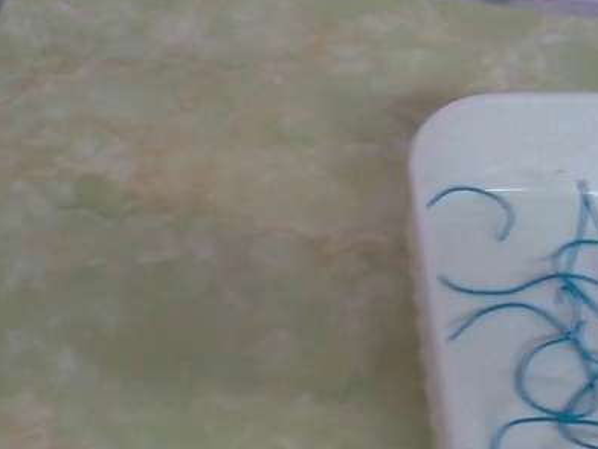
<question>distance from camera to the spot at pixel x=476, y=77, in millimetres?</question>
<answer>402 mm.</answer>
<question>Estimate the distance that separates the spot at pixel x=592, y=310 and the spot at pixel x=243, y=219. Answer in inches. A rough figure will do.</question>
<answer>7 in.</answer>
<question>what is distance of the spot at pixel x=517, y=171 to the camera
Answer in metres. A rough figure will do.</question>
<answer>0.33 m.</answer>
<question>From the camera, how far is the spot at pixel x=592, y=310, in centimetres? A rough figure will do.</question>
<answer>30 cm.</answer>
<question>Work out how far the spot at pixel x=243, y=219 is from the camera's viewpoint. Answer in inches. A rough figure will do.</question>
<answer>13 in.</answer>
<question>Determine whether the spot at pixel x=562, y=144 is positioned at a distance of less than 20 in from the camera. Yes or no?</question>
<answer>Yes.</answer>
